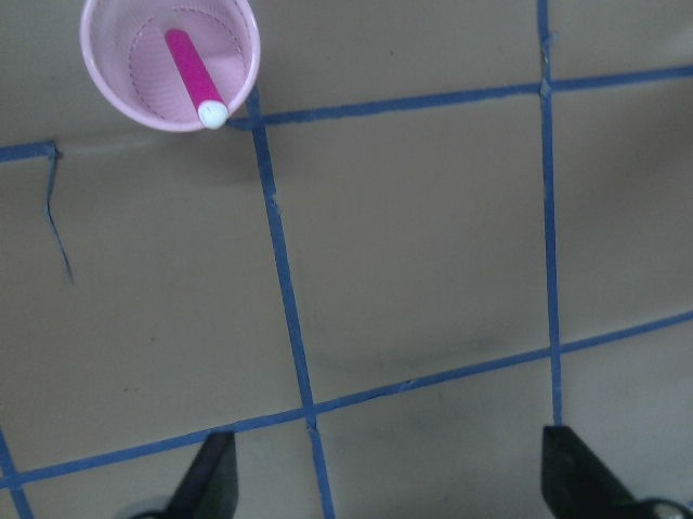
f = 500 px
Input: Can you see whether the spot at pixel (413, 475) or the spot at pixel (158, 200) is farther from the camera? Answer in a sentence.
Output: The spot at pixel (413, 475) sits farther back.
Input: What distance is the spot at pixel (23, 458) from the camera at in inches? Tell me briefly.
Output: Maybe 15.5 inches.
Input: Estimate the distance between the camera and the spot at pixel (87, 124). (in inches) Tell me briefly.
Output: Roughly 13.8 inches.
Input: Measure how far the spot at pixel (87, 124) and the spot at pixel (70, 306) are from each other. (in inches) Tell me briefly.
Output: Estimated: 5.3 inches.
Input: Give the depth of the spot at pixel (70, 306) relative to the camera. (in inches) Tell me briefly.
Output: Looks like 14.8 inches.
